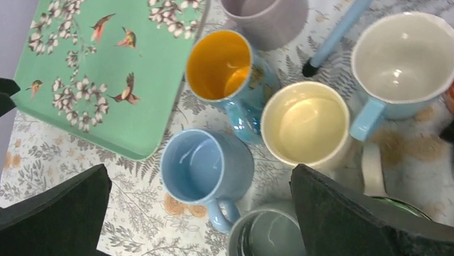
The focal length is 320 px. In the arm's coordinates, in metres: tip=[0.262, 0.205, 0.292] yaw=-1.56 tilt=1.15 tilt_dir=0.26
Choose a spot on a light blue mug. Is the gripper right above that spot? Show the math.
Light blue mug: at (407, 51)
Where the gripper would land: (313, 188)
Offset right in the picture: about 0.108 m
Offset up in the picture: about 0.116 m
Picture right, in the arm's axes = (cos(yaw), sin(yaw)) = (cos(-1.56), sin(-1.56)) = (0.011, -1.000)
Picture up, in the arm's axes = (-sin(yaw), cos(yaw)) = (1.000, 0.011)
Move = offset right * picture right + offset up * picture up = 0.108 * (0.011, -1.000) + 0.116 * (1.000, 0.011) = (0.117, -0.107) m
Target = tip + move = (0.262, 0.205) + (0.117, -0.107) = (0.379, 0.098) m
Distance to move = sqrt(0.117^2 + (-0.107)^2) = 0.159 m
Lined up (within 0.02 m)? 0.159 >= 0.02, so no
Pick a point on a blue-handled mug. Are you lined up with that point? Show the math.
Blue-handled mug: at (207, 162)
Where the gripper would land: (313, 188)
Offset right in the picture: about -0.145 m
Offset up in the picture: about 0.041 m
Picture right, in the arm's axes = (cos(yaw), sin(yaw)) = (cos(-1.56), sin(-1.56)) = (0.011, -1.000)
Picture up, in the arm's axes = (-sin(yaw), cos(yaw)) = (1.000, 0.011)
Move = offset right * picture right + offset up * picture up = -0.145 * (0.011, -1.000) + 0.041 * (1.000, 0.011) = (0.039, 0.145) m
Target = tip + move = (0.262, 0.205) + (0.039, 0.145) = (0.301, 0.350) m
Distance to move = sqrt(0.039^2 + 0.145^2) = 0.150 m
Lined up (within 0.02 m)? 0.150 >= 0.02, so no
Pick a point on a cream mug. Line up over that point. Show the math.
Cream mug: at (305, 118)
Where the gripper would land: (313, 188)
Offset right in the picture: about -0.002 m
Offset up in the picture: about 0.088 m
Picture right, in the arm's axes = (cos(yaw), sin(yaw)) = (cos(-1.56), sin(-1.56)) = (0.011, -1.000)
Picture up, in the arm's axes = (-sin(yaw), cos(yaw)) = (1.000, 0.011)
Move = offset right * picture right + offset up * picture up = -0.002 * (0.011, -1.000) + 0.088 * (1.000, 0.011) = (0.088, 0.003) m
Target = tip + move = (0.262, 0.205) + (0.088, 0.003) = (0.350, 0.208) m
Distance to move = sqrt(0.088^2 + 0.003^2) = 0.088 m
Already lined up (within 0.02 m)? 0.088 >= 0.02, so no
